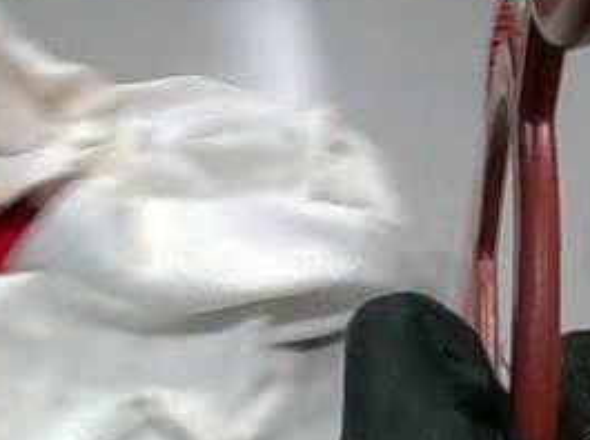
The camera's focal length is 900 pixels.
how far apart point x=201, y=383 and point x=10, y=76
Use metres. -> That's roughly 0.169 m.
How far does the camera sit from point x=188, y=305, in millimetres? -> Point x=188, y=305 sits about 301 mm away.
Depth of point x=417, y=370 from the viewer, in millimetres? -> Maybe 72 mm.
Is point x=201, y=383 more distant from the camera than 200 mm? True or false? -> true
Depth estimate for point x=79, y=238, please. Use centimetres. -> Point x=79, y=238 sits about 31.0 cm away.
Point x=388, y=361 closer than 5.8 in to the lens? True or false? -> true
